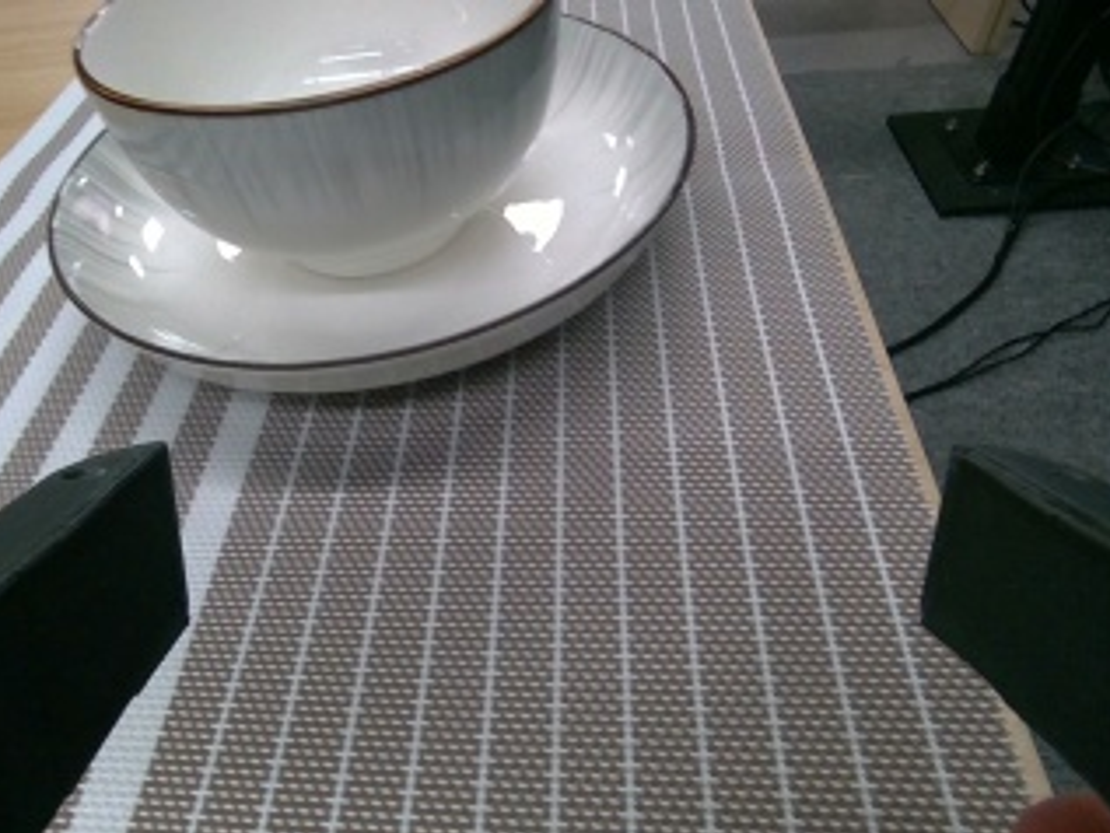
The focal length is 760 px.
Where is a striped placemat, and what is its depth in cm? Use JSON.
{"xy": [555, 561], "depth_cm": 16.0}
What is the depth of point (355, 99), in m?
0.143
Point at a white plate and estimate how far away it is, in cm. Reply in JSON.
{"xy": [260, 323], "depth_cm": 21.1}
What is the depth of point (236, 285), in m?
0.225
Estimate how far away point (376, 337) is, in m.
0.204
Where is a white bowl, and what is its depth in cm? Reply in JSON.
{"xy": [323, 120], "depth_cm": 14.5}
